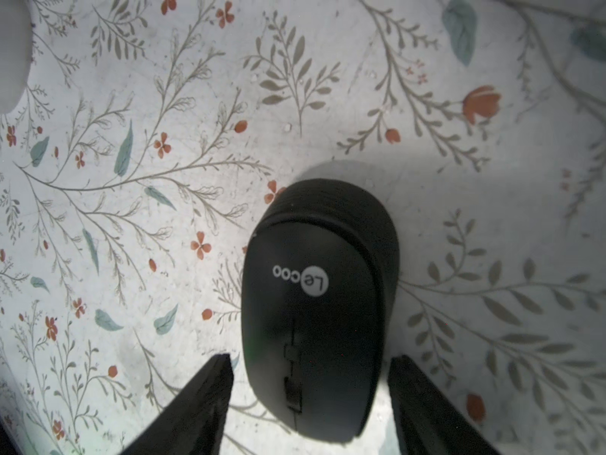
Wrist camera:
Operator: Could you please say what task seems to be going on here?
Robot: The gripper seems to be reaching to pick up the computer mouse.
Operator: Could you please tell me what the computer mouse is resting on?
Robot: A floral-patterned surface
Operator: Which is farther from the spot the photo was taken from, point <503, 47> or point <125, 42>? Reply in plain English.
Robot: Point <125, 42> is further away.
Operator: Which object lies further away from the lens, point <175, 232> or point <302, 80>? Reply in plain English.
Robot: That's point <175, 232>.
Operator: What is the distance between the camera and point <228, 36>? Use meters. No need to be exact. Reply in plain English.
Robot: Somewhere near 0.13 metres.
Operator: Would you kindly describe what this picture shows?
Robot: A black computer mouse with a light-coloured logo lies on a pale surface patterned with leaves and small reddish flowers, with two dark gripper fingers at the bottom edge and part of a pale object in the top left corner.
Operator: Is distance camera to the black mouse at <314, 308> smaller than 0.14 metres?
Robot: yes
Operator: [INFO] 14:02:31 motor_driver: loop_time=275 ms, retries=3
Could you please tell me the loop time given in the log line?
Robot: The loop time is 275 ms.
